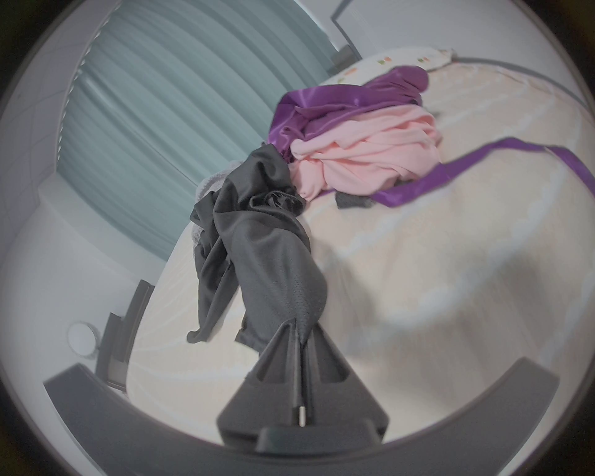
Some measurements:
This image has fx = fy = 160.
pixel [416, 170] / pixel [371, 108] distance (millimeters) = 89
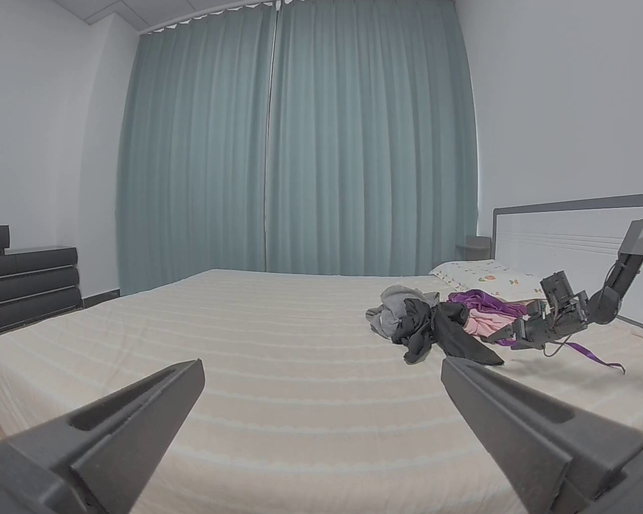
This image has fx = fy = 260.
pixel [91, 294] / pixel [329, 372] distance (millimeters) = 2597
